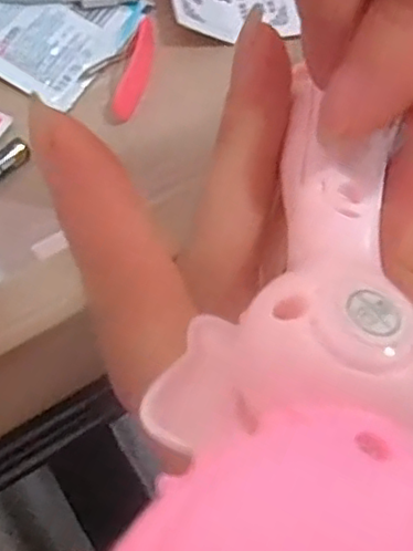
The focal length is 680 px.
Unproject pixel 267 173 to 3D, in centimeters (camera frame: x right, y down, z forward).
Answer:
(1.1, -1.8, 11.9)

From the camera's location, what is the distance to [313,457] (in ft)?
0.261

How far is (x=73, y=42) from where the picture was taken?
325 mm

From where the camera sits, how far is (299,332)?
0.085 metres

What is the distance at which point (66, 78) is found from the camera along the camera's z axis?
320 mm

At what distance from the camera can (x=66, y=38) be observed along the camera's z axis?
1.065 feet

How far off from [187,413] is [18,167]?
0.231 m

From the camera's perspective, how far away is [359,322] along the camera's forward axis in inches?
3.33

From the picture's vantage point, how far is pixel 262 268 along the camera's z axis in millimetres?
120

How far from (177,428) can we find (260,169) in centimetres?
5.0

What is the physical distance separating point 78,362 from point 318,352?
7.01 inches

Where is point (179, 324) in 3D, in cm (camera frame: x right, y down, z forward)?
(-0.4, 0.7, 10.0)

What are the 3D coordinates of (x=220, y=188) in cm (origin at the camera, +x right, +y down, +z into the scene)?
(0.3, -1.5, 12.0)

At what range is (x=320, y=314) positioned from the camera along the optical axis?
3.37 inches

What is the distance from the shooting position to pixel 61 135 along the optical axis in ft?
0.298
